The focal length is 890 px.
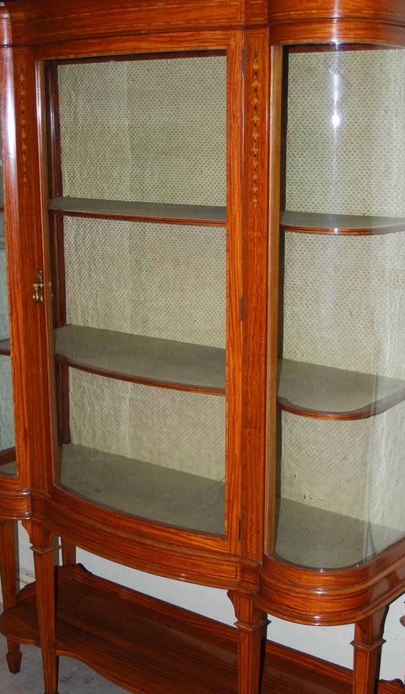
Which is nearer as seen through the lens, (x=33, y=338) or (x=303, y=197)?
(x=303, y=197)

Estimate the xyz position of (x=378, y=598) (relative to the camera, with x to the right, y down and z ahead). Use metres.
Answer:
(0.36, 0.52, 1.80)

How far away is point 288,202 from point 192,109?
0.32 meters

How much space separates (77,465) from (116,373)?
0.27m

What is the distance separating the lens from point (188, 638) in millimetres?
2321

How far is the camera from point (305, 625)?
7.26 ft

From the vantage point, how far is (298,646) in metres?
2.27

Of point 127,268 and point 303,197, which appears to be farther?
point 127,268

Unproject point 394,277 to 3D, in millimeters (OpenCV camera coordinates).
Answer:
(377, -135, 1742)

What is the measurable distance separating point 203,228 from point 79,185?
364 millimetres

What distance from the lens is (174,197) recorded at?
200cm

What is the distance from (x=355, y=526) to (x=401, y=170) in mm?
714

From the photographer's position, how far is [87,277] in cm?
213

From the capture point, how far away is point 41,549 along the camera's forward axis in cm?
227

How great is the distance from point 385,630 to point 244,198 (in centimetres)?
110

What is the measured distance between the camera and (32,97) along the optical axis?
2.04m

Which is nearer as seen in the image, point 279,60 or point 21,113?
point 279,60

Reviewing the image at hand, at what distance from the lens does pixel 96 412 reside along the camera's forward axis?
7.21ft

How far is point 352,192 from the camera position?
5.46ft

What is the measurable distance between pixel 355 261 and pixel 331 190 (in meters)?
0.14

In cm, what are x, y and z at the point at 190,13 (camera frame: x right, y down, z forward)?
(-2, -63, 171)
